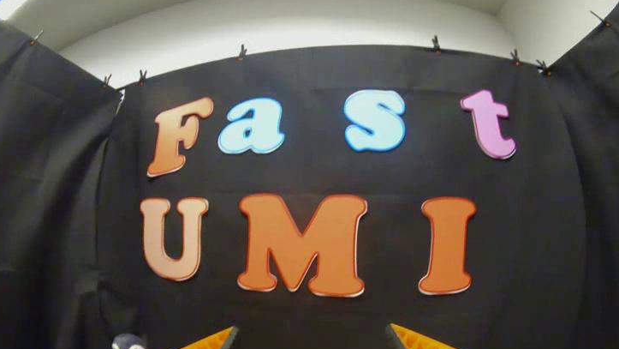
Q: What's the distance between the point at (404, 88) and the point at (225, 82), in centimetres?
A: 70.0 centimetres or so.
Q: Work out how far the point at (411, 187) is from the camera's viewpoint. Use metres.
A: Close to 0.793 metres.
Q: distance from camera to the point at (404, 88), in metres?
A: Maybe 0.937 metres.
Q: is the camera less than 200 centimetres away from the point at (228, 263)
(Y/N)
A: Y
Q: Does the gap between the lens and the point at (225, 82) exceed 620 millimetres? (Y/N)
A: Y
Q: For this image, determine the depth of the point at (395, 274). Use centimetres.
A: Maybe 70.4 centimetres.
